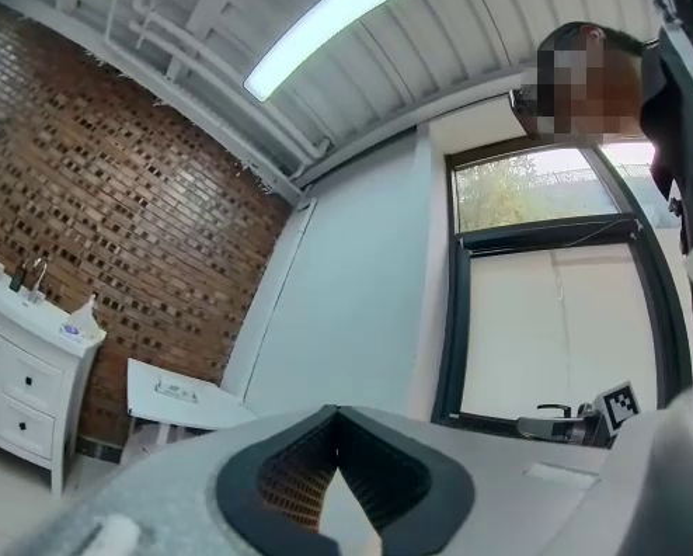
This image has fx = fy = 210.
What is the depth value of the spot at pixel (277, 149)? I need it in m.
1.946 meters
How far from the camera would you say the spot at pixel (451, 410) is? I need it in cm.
66.0 centimeters
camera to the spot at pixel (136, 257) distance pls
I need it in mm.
976 millimeters
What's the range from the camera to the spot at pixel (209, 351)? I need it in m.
1.259 meters
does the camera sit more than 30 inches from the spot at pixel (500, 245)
yes
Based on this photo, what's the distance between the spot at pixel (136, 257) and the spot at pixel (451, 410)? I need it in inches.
72.4 inches
